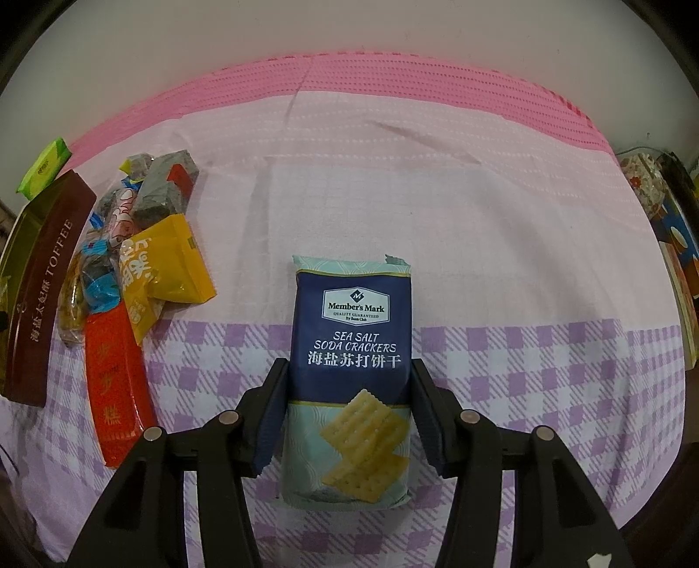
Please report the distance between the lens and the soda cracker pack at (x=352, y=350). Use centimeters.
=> ~10.8 centimeters
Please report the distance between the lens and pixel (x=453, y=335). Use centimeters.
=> ~12.9 centimeters
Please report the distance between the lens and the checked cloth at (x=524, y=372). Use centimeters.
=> ~12.1 centimeters
